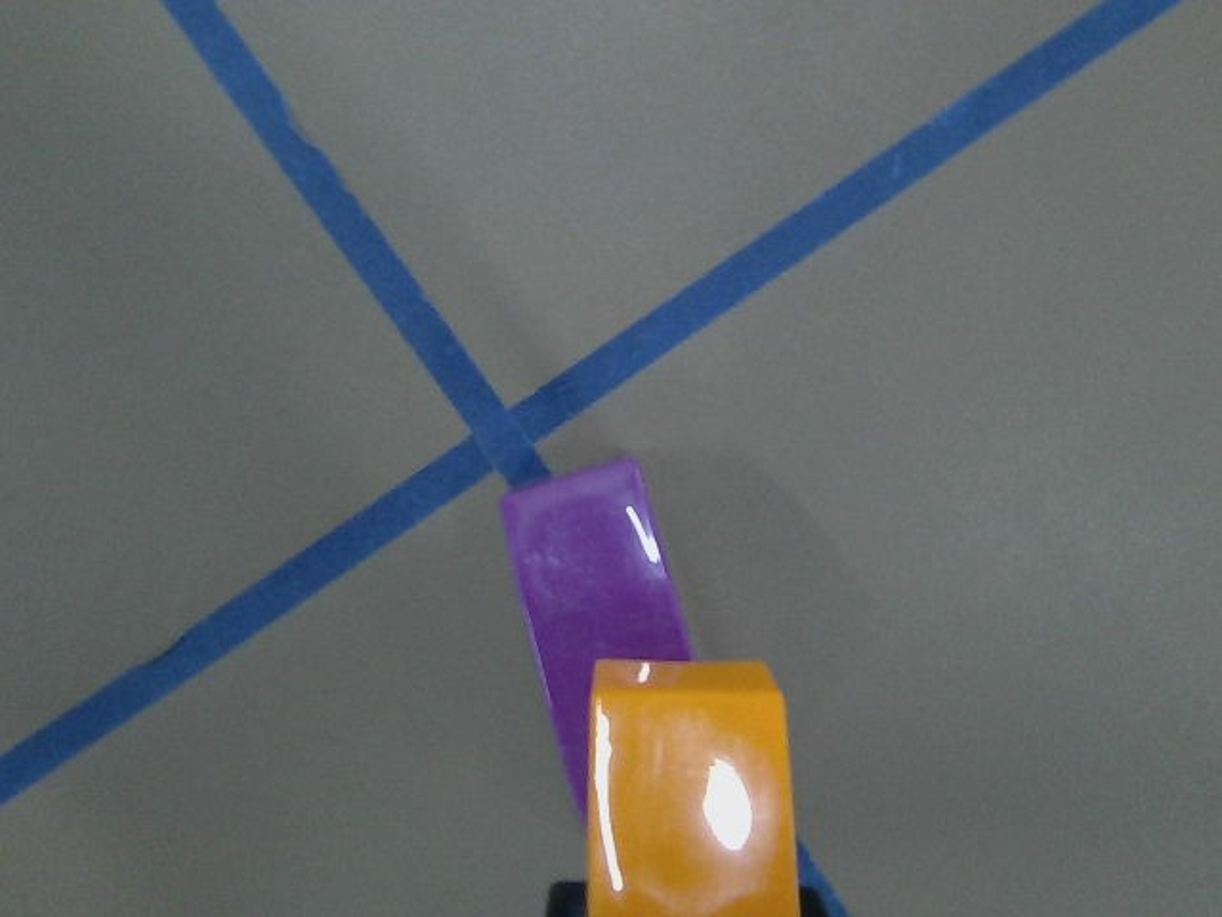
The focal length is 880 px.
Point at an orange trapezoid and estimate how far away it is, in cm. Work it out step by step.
Pixel: (688, 788)
Edges: (589, 788), (793, 788)
Span in the image = 793 − 589 = 204 px
Physical span ≈ 3.1 cm
Depth = focal length × physical span ÷ span in the image = 880 × 3.1 ÷ 204 = 13.4 cm
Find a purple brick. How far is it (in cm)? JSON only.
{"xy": [594, 579], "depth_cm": 17.5}
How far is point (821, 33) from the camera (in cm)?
19.8
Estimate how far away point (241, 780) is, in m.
0.21
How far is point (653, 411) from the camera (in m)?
0.20
